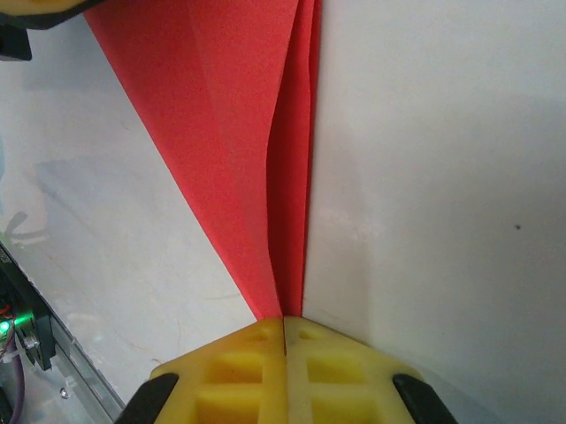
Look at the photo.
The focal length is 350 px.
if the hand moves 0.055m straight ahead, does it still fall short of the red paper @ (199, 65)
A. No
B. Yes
A
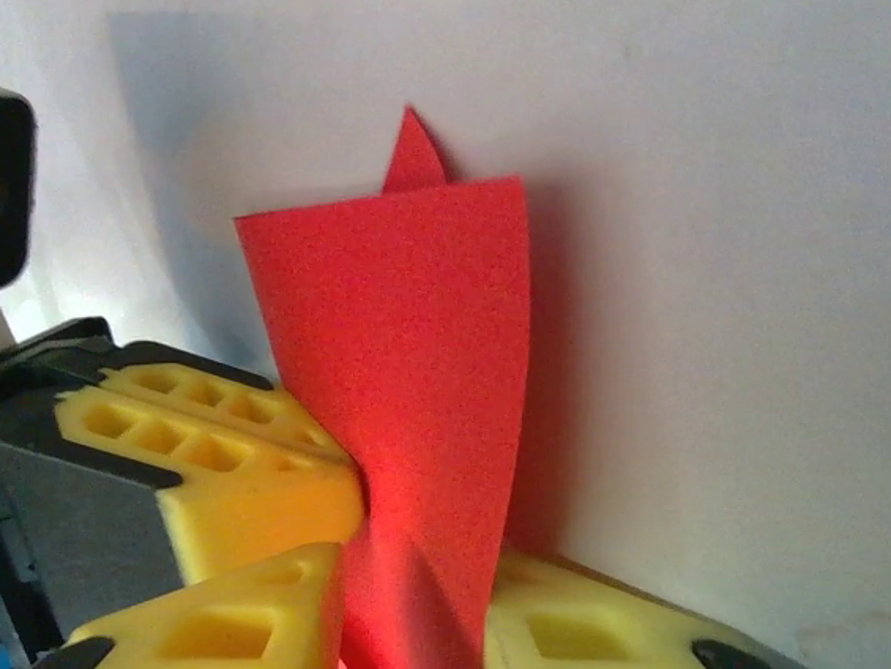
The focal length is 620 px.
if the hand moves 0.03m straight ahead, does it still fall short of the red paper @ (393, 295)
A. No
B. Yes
A
